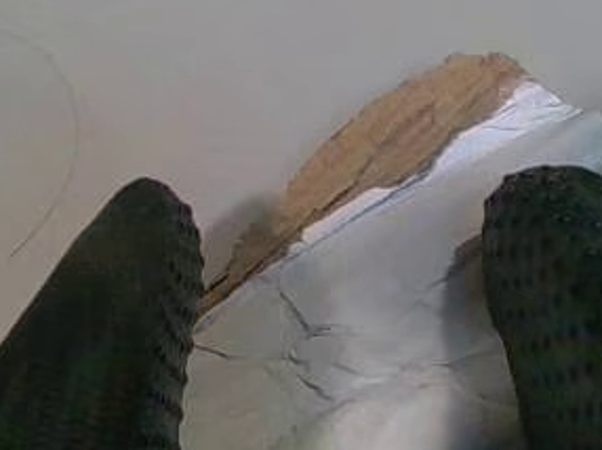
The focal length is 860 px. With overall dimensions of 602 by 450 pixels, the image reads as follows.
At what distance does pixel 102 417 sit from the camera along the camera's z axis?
6.3 centimetres

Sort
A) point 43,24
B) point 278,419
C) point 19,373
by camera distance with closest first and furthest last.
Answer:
point 19,373
point 278,419
point 43,24

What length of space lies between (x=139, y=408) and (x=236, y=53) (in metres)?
0.09

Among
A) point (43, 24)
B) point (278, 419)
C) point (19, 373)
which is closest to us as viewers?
point (19, 373)

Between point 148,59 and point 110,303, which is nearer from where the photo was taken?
point 110,303

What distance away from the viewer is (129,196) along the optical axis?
0.09 meters

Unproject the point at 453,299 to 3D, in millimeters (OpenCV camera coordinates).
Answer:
(19, 9, 109)

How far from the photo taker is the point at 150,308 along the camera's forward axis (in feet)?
0.24

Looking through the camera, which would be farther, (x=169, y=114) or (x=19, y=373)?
(x=169, y=114)

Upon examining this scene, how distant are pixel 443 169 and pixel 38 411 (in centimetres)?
7.0

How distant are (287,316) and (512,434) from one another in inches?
1.22

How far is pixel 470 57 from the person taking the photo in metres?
0.13

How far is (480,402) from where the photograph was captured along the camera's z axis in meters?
0.10

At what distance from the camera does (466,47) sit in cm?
13.2

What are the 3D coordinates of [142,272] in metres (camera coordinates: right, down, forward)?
(-0.014, 0.004, 0.078)

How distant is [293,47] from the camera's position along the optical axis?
139 mm

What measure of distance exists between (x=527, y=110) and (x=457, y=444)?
5.0cm

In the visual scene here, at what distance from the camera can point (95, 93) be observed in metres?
0.14

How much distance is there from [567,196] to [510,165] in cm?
3.0

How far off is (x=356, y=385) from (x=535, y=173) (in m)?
0.03

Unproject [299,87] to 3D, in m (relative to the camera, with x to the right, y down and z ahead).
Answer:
(0.000, -0.022, 0.134)

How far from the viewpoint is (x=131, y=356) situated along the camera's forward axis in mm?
69

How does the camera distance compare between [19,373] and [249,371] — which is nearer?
[19,373]
